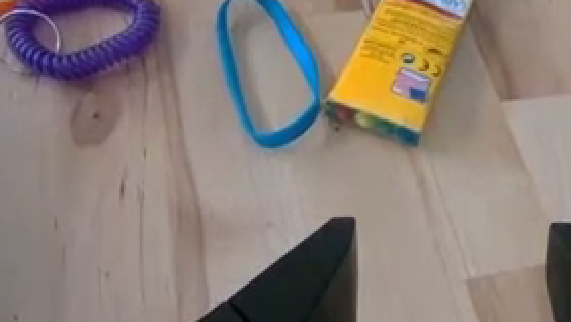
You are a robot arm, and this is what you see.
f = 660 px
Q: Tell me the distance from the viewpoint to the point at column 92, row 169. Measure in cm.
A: 24.1
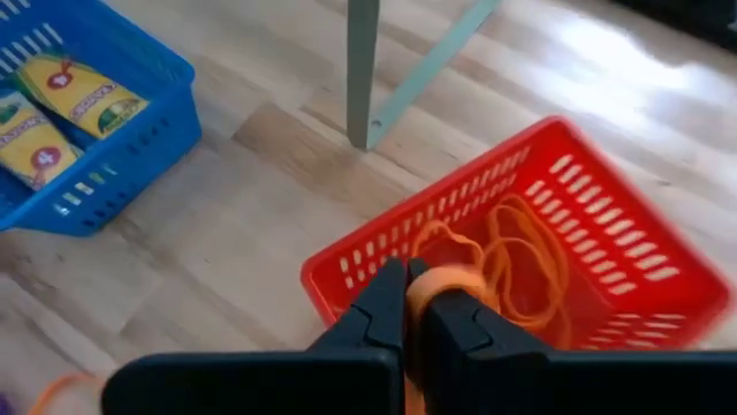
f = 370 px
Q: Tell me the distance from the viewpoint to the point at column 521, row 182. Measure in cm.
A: 22.0
